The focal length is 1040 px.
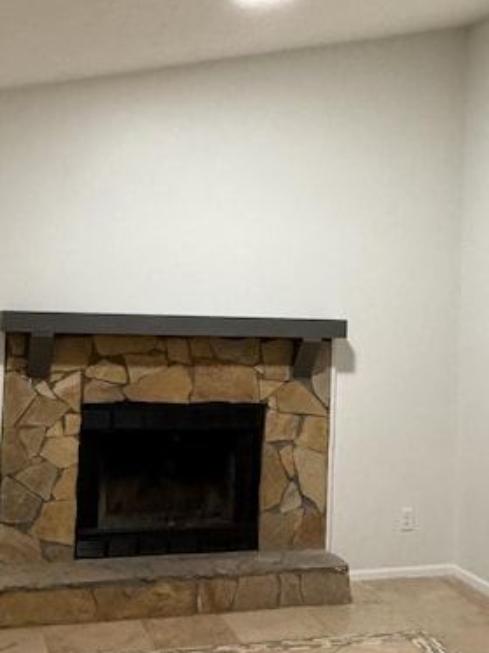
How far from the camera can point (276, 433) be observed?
4.96m

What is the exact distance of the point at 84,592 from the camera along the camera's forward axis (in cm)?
429

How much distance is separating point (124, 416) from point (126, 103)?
1418mm

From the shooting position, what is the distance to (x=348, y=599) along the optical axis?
461 centimetres

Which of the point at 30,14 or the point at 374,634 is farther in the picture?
the point at 374,634

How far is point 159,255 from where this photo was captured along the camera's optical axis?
4.79 metres

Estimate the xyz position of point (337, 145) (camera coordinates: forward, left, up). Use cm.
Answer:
(498, -45, 88)

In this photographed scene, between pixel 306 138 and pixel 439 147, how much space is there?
2.27 feet

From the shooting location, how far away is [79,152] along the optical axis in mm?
4688

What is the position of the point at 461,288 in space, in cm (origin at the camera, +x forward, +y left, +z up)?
(512, -109, 19)

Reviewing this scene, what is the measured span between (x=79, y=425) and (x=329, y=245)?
4.68ft

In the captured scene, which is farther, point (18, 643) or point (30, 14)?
point (18, 643)

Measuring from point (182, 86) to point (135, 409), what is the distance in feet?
4.92

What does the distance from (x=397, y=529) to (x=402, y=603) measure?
1.72ft

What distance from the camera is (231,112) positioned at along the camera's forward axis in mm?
4852

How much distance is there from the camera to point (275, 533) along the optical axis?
4.95 meters

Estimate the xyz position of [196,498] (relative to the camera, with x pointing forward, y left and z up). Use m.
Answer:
(4.99, 0.22, -0.81)

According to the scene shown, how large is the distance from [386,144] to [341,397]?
1259 millimetres

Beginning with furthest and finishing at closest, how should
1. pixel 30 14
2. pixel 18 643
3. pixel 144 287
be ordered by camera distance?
pixel 144 287
pixel 18 643
pixel 30 14

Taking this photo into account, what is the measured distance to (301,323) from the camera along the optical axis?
4840 millimetres

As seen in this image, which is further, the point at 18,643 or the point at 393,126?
the point at 393,126

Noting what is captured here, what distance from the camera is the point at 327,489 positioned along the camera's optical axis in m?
5.00

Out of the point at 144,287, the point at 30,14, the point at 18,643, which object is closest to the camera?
the point at 30,14
